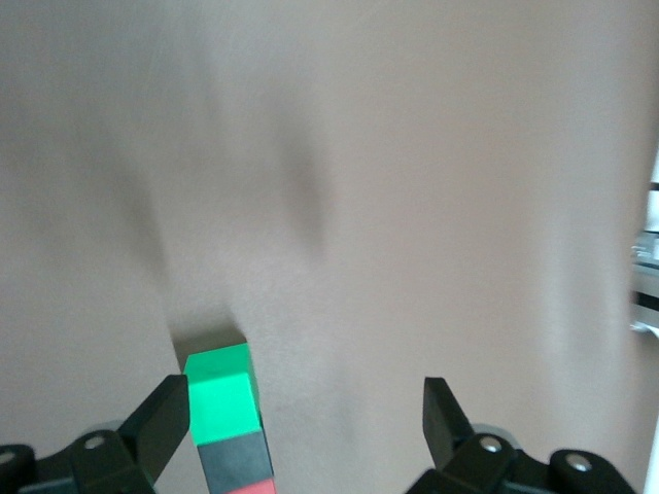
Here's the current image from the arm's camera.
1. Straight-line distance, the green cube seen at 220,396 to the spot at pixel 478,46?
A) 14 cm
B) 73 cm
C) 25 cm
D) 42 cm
C
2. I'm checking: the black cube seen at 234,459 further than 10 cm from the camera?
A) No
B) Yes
B
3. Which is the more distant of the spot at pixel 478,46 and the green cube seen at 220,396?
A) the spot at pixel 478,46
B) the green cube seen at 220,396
A
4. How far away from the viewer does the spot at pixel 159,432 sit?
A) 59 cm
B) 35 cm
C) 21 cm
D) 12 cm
D
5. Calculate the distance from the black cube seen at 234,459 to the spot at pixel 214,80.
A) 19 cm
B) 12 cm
A
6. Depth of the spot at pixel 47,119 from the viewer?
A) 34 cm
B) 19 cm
B
